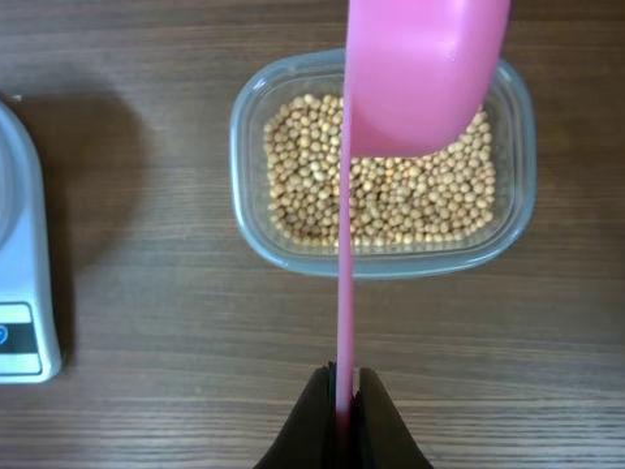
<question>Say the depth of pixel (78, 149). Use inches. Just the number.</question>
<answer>12.8</answer>
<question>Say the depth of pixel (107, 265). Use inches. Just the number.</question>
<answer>12.8</answer>
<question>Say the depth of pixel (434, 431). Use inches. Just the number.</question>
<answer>11.6</answer>
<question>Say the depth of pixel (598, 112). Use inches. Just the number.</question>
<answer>10.6</answer>
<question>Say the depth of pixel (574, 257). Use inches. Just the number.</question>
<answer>10.8</answer>
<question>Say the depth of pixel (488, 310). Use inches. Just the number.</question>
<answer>11.2</answer>
